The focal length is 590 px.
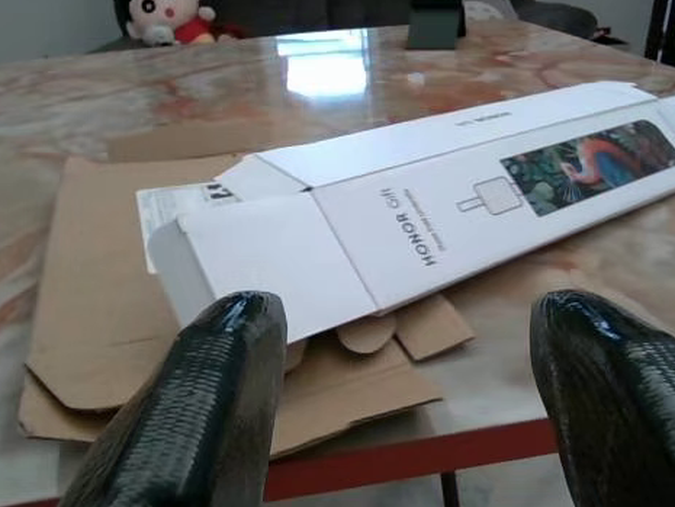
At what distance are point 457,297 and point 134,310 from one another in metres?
0.132

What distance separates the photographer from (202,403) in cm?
6.4

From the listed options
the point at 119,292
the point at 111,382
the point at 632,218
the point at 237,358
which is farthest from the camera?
the point at 632,218

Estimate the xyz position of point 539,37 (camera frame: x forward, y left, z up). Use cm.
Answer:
(79.6, -27.5, 29.5)

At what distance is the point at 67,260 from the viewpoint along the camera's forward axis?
0.888ft

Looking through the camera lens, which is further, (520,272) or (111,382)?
(520,272)

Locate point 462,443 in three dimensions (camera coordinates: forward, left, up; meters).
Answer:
(0.191, -0.041, -0.063)

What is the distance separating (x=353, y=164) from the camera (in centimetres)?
26.7

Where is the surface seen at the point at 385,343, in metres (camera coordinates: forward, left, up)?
(0.217, -0.018, -0.033)

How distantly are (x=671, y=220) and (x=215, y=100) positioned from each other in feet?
1.455

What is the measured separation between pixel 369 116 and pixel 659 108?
230mm

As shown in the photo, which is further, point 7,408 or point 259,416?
point 7,408

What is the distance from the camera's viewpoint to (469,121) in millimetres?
319

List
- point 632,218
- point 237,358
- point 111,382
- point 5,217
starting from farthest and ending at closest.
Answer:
point 5,217
point 632,218
point 111,382
point 237,358

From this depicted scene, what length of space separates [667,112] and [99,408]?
0.351 m

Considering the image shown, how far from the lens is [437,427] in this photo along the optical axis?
0.626 ft

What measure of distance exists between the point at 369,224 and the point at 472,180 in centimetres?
6.4

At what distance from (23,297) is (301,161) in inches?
5.81

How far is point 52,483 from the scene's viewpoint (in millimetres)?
183

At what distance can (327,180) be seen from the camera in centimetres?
24.9

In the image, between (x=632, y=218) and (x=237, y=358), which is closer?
(x=237, y=358)

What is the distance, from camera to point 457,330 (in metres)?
0.226

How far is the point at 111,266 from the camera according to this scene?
0.266 metres
